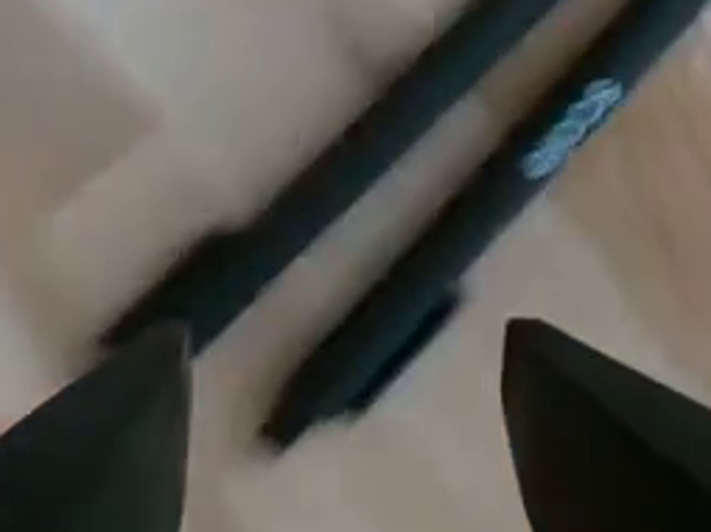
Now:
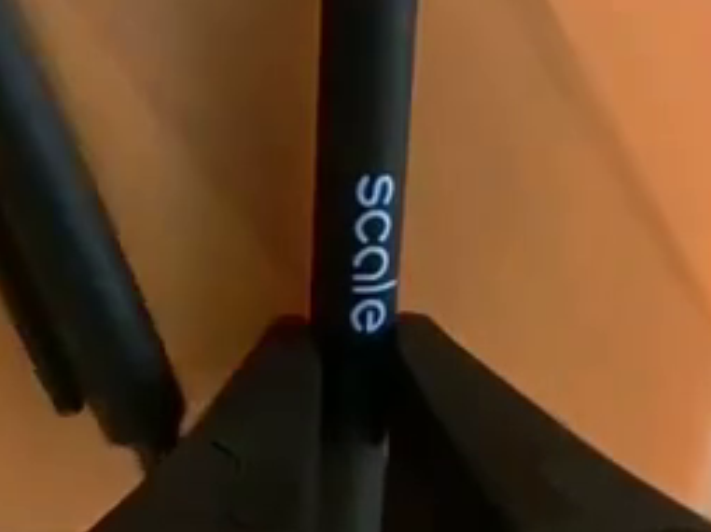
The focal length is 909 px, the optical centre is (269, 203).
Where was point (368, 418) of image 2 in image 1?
on the gripper
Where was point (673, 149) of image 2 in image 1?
out of view
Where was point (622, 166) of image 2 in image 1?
out of view
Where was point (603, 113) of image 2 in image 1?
out of view
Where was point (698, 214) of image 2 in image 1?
out of view
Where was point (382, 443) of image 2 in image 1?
on the gripper
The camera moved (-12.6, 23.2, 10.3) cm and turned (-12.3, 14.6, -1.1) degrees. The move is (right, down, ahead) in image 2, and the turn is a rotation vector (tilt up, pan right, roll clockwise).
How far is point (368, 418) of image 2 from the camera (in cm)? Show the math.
Same point in image 1: it moves with the camera, so can't triangulate
Estimated depth: about 9.7 cm
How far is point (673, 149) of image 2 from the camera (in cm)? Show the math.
Same point in image 1: out of view, so can't triangulate
Estimated depth: about 12.0 cm
